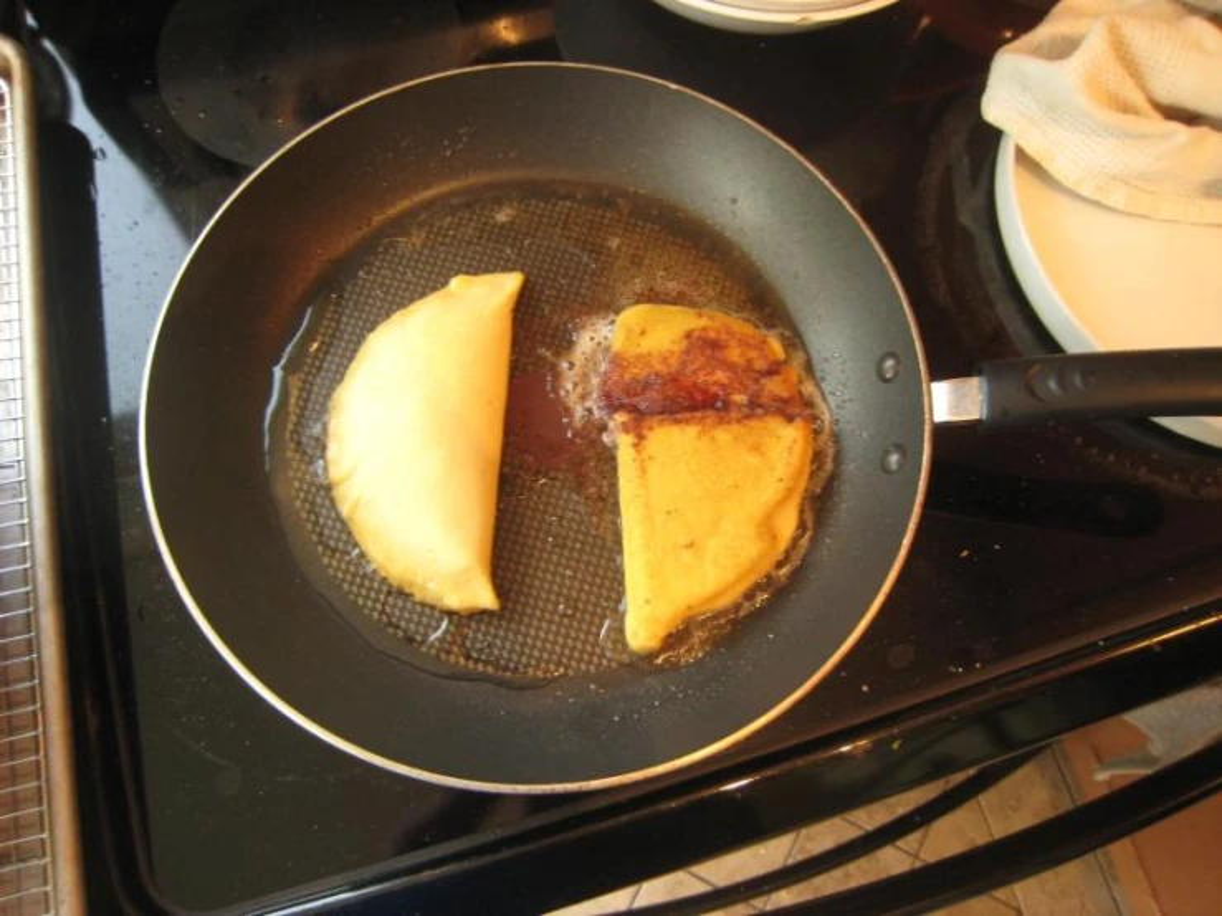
- length of the pale dough pastry: 12.7 cm
- measured distance the pan rim at pixel (475, 782) to the pale dough pastry at pixel (427, 442): 13.8 cm
- the pan rim width estimate: 26.9 cm
- true width of the pale dough pastry: 6.9 cm
